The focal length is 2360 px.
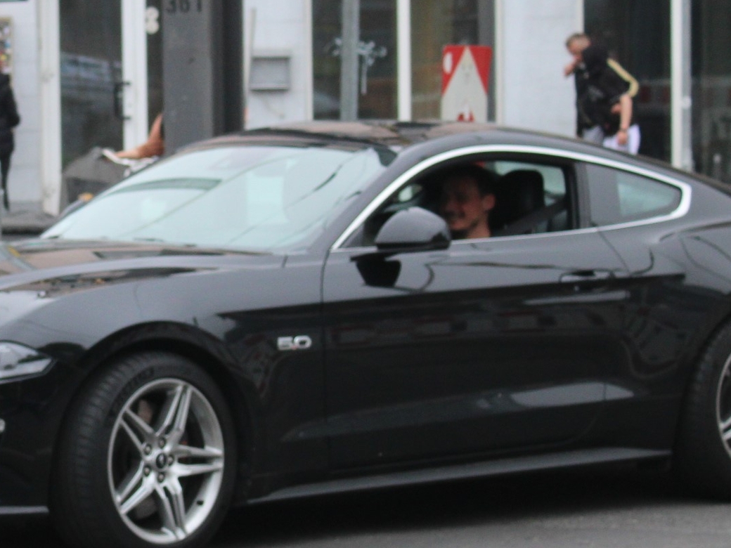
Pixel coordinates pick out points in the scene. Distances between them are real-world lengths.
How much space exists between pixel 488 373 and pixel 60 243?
158 centimetres

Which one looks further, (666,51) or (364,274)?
(666,51)

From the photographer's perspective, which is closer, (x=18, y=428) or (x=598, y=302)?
(x=18, y=428)

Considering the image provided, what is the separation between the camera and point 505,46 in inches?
962

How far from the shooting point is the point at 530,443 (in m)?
8.48

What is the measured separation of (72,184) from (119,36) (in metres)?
4.07

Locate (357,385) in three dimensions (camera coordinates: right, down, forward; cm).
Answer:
(-3, 38, 798)

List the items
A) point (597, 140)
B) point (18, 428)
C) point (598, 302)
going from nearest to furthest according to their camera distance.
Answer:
point (18, 428) < point (598, 302) < point (597, 140)

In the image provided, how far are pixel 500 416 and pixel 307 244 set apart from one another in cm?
95

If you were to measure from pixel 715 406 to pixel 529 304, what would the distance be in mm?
936

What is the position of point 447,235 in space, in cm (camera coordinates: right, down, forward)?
(28, -13, 811)

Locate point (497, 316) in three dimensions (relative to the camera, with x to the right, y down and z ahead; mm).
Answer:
(465, 150, 8355)

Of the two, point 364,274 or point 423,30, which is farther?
point 423,30

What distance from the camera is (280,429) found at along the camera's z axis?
7.80m

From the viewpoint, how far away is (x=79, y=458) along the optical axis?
23.9 feet

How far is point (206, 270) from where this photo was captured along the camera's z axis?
25.4 feet

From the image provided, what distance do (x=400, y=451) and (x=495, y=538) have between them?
48 centimetres

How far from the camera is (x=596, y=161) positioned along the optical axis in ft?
29.6

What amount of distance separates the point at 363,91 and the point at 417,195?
641 inches

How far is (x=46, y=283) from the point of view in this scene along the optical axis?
24.7 feet

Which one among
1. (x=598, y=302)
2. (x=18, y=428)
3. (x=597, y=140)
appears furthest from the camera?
(x=597, y=140)

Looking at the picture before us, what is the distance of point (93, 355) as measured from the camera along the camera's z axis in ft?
24.0

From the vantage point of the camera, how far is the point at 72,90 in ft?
79.8
